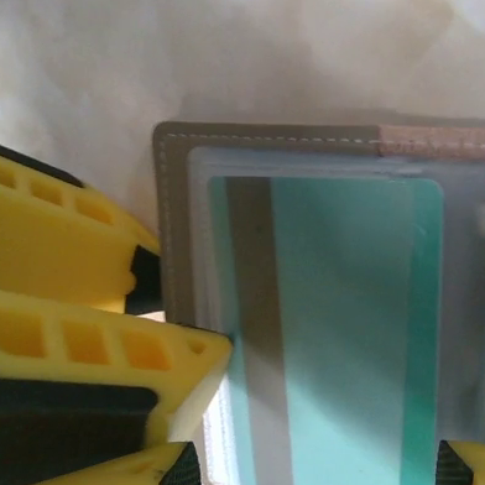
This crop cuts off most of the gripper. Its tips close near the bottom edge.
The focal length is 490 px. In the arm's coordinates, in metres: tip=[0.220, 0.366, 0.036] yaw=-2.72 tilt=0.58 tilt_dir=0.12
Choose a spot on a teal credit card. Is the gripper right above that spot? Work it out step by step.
Teal credit card: at (340, 338)
Going straight down, the gripper lands at: (355, 426)
Offset right in the picture ≈ -0.004 m
Offset up in the picture ≈ 0.020 m
Picture right, in the arm's axes = (cos(yaw), sin(yaw)) = (cos(-2.72), sin(-2.72)) = (-0.912, -0.409)
Picture up, in the arm's axes = (-sin(yaw), cos(yaw)) = (0.409, -0.912)
Move = offset right × picture right + offset up × picture up = -0.004 × (-0.912, -0.409) + 0.020 × (0.409, -0.912) = (0.012, -0.017) m
New position = tip + move = (0.220, 0.366) + (0.012, -0.017) = (0.232, 0.349) m
Length of the move = √(0.012² + (-0.017)²) = 0.021 m
Lined up (within 0.02 m)? 0.021 ≥ 0.02, so no
